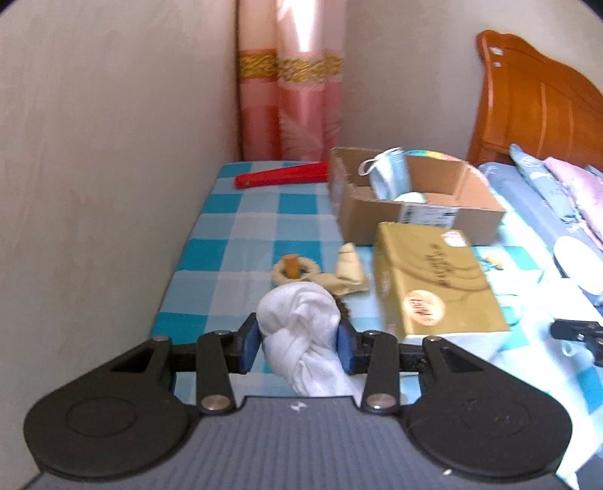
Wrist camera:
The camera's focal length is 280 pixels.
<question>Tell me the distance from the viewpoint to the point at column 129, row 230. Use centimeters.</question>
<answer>20.0 centimeters</answer>
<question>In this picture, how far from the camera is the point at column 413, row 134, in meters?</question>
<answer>1.102 meters</answer>
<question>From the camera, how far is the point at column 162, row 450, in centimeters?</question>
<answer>4.1 centimeters</answer>
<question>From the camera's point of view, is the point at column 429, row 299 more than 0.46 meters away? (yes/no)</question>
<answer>No</answer>
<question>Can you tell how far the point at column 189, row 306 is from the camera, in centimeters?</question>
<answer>25.8 centimeters</answer>
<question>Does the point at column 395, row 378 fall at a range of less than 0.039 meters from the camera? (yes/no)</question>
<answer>No</answer>
